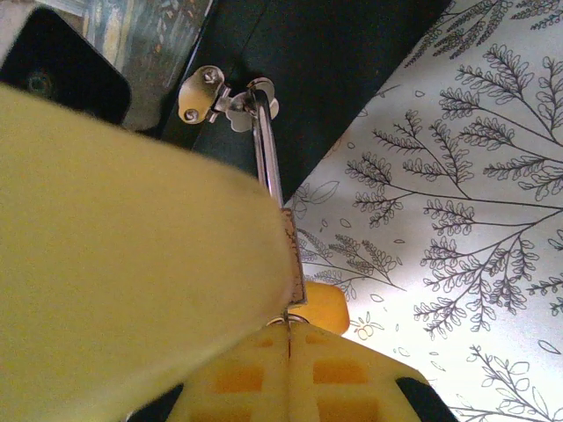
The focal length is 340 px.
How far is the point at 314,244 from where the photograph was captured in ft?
0.586

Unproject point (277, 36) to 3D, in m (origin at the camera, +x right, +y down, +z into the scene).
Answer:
(-0.002, -0.063, 0.124)

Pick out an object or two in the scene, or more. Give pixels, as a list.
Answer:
- key (288, 320)

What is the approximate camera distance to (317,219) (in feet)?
0.583

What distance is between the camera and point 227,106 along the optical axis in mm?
137

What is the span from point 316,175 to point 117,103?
3.81 inches

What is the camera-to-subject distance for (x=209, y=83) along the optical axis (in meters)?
0.131

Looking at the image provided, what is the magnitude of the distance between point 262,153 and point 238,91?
1.32 inches

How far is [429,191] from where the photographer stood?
133mm

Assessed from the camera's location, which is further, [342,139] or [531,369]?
[342,139]

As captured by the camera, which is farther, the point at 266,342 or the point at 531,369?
the point at 531,369

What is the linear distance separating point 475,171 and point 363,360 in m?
0.085

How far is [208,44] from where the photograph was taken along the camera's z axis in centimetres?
12.2

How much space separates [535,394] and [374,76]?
0.127 m

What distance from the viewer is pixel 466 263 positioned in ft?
0.400

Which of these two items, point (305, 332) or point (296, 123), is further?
point (296, 123)

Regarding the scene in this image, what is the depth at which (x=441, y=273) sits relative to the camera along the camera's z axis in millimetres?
129

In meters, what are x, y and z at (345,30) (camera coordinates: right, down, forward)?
(0.023, -0.067, 0.127)
